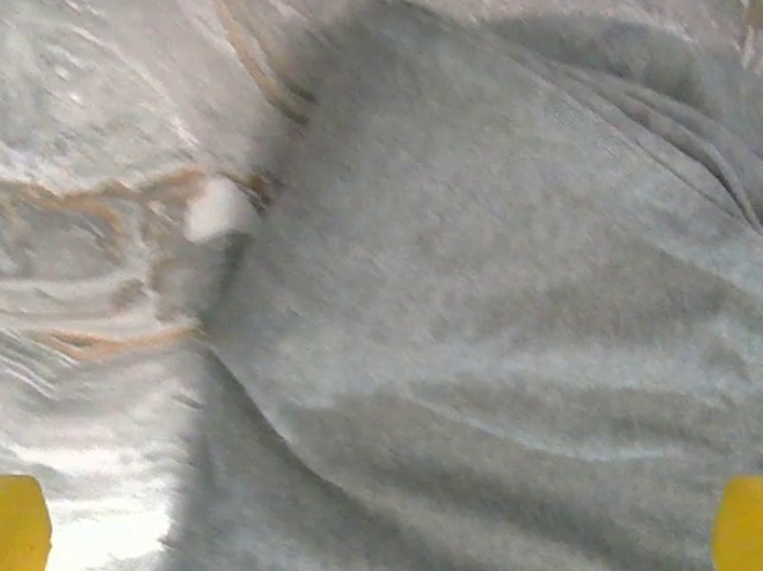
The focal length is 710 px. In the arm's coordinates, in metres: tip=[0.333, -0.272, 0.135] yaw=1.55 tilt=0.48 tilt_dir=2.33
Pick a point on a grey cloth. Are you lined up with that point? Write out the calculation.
Grey cloth: pixel (564, 280)
Going straight down, the gripper lands at: (251, 349)
Error right in the picture ≈ 0.084 m
Error up in the picture ≈ 0.015 m
Picture right, in the arm's axes = (cos(yaw), sin(yaw)) = (cos(1.55), sin(1.55)) = (0.021, 1.000)
Picture up, in the arm's axes = (-sin(yaw), cos(yaw)) = (-1.000, 0.021)
Move = error right × picture right + error up × picture up = 0.084 × (0.021, 1.000) + 0.015 × (-1.000, 0.021) = (-0.013, 0.084) m
Goal = tip + move = (0.333, -0.272) + (-0.013, 0.084) = (0.320, -0.188) m
Distance to move = √((-0.013)² + 0.084²) = 0.085 m
Lined up (within 0.02 m)? 0.085 ≥ 0.02, so no
